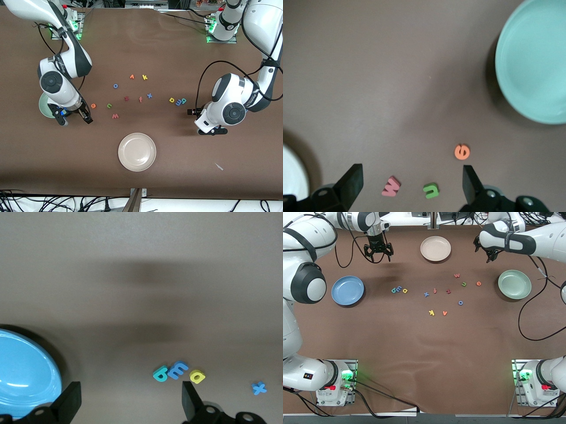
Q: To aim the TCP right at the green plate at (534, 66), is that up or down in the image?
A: That's a move up.
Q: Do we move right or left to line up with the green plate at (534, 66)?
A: Right, judging by the image.
